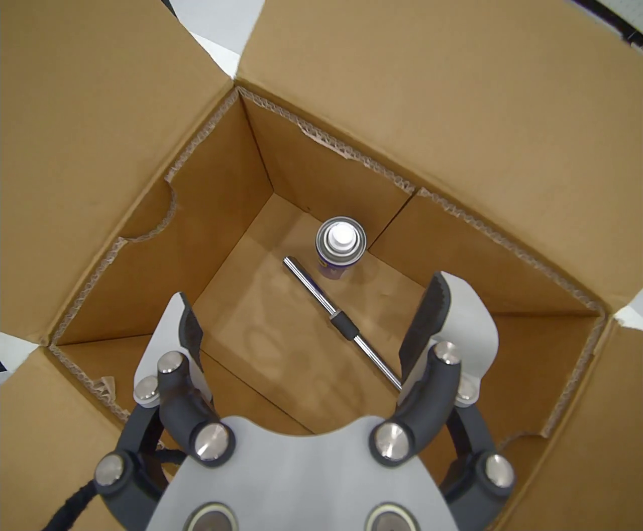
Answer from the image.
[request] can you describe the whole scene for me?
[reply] a two-fingered gripper is hovering over an open cardboard box with its flaps folded out. inside, a can with a white top stands near one wall, and a shiny metal rod with a dark band around it lies on the bottom.
[request] Does the camera see the spray can at (340,246) from a shorter distance than the metal rod at (326,304)? Return a boolean.
[reply] true
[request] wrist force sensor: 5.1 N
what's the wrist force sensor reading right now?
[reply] the wrist force sensor reads 5.1 N.
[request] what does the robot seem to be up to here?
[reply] it looks like it's reaching into a box to pick something out.
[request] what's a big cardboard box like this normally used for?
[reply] storing or shipping things
